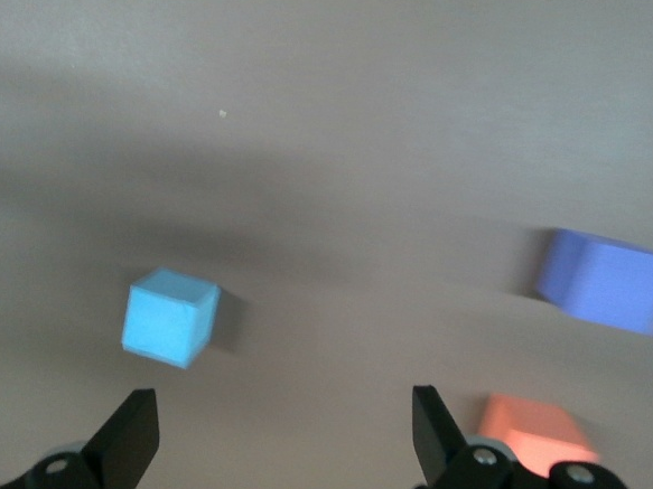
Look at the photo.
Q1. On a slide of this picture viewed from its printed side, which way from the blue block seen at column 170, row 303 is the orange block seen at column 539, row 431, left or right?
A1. right

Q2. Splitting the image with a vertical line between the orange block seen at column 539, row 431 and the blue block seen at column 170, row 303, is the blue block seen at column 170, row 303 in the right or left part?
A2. left

